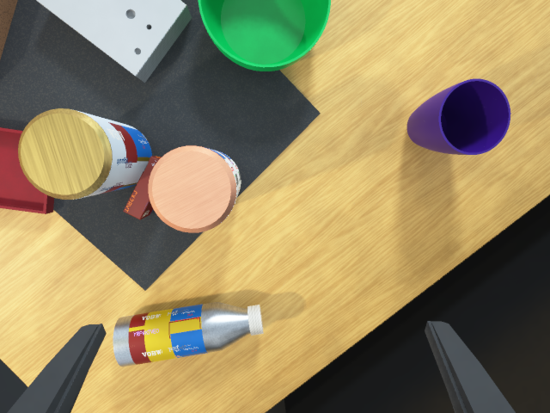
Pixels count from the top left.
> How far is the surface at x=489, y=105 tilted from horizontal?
Roughly 87 degrees
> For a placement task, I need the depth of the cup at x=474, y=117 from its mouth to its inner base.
Roughly 3 in
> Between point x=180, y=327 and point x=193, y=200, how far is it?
Roughly 6 in
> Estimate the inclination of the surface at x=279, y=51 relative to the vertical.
Roughly 90 degrees
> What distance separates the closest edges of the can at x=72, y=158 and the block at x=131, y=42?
Roughly 2 in
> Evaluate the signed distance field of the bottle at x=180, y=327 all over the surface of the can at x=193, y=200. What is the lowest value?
Roughly 4 in
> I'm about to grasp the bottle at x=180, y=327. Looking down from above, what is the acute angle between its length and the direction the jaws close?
Roughly 7 degrees
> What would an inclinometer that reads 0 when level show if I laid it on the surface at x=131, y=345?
Roughly 12 degrees
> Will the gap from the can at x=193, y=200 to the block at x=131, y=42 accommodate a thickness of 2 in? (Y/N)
Y
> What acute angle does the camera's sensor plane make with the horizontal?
Roughly 8 degrees
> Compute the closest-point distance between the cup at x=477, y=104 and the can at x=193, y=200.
Roughly 7 in
